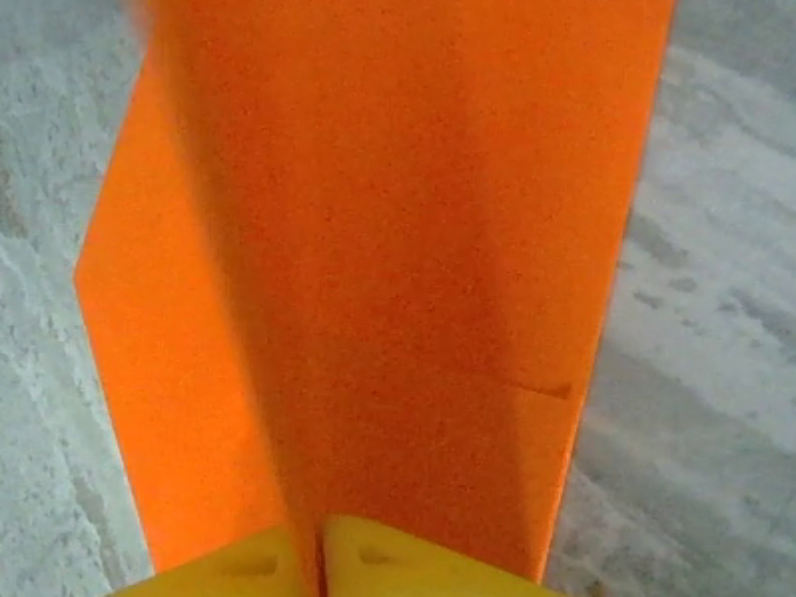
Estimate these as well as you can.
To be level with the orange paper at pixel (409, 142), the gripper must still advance 40 mm.
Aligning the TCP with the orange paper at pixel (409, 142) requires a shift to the right.
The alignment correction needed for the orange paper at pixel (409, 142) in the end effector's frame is 14 mm to the right and 39 mm up.
